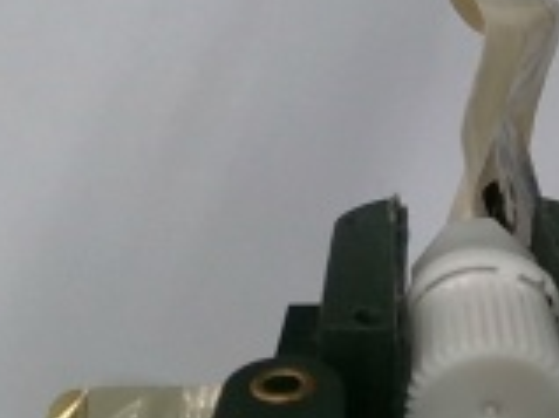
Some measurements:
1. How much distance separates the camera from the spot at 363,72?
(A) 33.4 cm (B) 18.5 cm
A
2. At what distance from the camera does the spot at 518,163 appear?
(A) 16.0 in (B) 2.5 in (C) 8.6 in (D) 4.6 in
D
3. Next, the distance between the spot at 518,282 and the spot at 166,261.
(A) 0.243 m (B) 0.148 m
A
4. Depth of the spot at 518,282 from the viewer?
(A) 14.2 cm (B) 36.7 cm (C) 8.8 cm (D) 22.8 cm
C
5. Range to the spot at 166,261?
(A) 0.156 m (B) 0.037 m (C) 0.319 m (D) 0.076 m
C
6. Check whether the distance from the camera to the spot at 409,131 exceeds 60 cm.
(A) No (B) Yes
A
